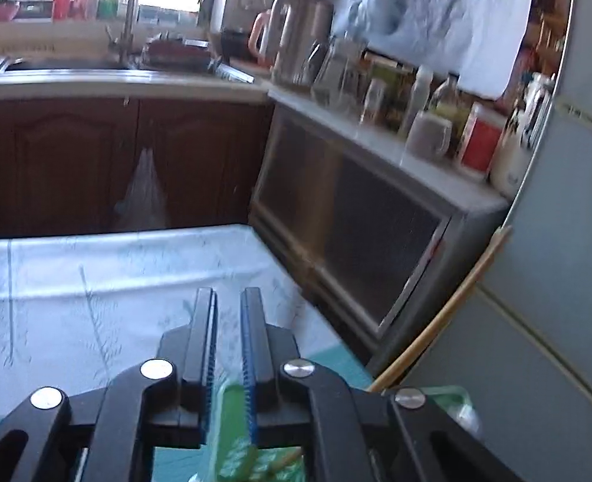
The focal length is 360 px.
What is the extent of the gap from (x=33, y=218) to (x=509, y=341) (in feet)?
3.39

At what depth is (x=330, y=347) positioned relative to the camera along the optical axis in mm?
382

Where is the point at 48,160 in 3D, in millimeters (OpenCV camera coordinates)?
(-555, -172, 667)

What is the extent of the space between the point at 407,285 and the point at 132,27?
1142 mm

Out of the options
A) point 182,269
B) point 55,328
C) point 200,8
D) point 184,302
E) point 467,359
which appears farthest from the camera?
point 200,8

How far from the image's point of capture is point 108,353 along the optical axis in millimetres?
287

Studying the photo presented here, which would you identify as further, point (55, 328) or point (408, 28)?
point (408, 28)

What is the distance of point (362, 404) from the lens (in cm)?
7.4

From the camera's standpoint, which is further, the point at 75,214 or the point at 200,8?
the point at 200,8

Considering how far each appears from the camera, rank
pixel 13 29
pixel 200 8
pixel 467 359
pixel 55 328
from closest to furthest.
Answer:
pixel 55 328 < pixel 467 359 < pixel 13 29 < pixel 200 8

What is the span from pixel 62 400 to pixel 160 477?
0.22 meters

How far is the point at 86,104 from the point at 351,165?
0.59 meters

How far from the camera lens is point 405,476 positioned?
2.19 inches

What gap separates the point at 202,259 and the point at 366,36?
3.064ft

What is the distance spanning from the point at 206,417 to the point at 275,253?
0.89 metres

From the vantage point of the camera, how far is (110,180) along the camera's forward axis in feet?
2.59

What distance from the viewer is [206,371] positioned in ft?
0.26

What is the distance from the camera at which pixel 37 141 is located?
62.8 cm

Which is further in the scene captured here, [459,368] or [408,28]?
[408,28]

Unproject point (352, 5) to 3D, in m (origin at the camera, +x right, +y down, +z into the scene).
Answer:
(0.220, -0.754, 1.002)

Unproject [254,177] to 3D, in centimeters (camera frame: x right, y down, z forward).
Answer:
(-12.0, -18.5, 104.1)

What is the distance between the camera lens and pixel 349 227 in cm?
77.1

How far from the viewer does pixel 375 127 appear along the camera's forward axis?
873mm
